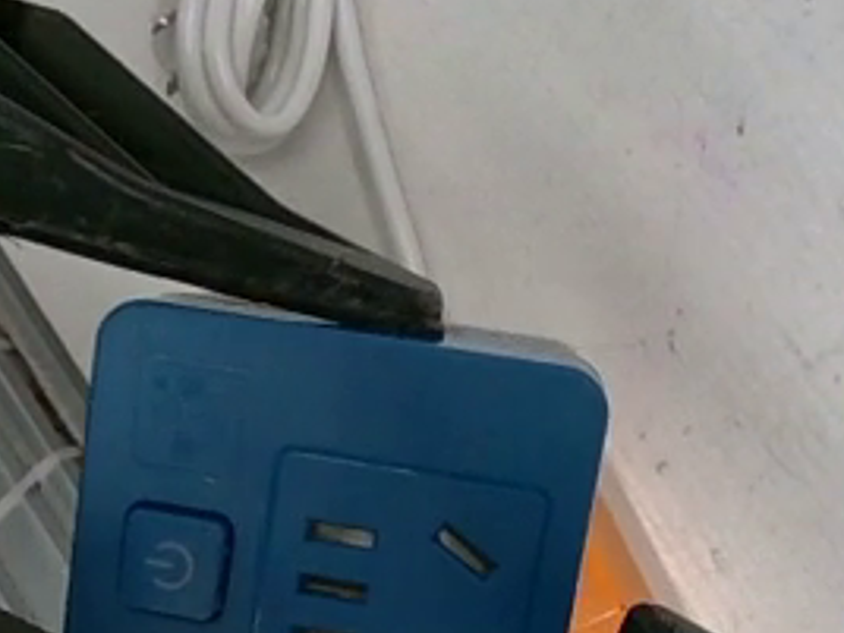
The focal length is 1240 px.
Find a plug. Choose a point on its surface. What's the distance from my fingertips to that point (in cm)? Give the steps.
Where the fingertips would meet: pixel (260, 628), depth ≈ 14.9 cm
Plug: pixel (329, 527), depth ≈ 14.4 cm
Ahead = object depth - fingertip depth = 14.4 - 14.9 = -0.5 cm
Right of the fingertips ≈ 0.8 cm
Down from the fingertips ≈ -1.2 cm
Distance = √(ahead² + right² + down²) = √((-0.5)² + 0.8² + (-1.2)²) = 1.5 cm
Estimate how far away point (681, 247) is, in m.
0.33
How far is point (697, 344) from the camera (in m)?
0.33
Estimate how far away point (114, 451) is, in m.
0.14
